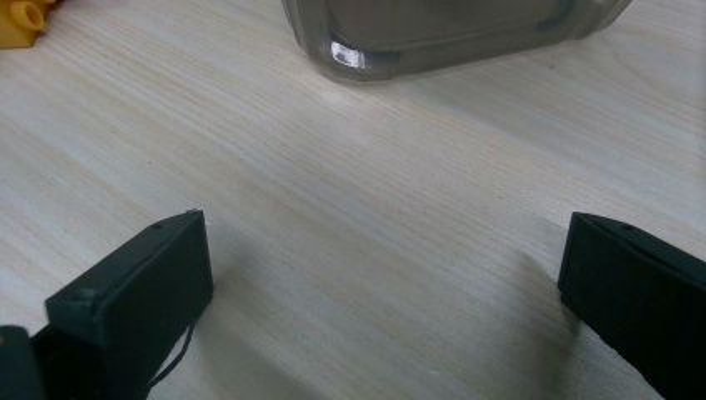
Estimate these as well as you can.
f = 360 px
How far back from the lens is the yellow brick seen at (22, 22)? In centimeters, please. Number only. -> 13.2
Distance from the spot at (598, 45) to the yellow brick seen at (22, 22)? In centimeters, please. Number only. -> 21.6
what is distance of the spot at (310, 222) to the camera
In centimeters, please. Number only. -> 10.5
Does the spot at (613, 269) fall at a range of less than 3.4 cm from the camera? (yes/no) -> No
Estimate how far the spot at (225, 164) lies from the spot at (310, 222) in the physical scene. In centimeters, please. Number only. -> 3.4
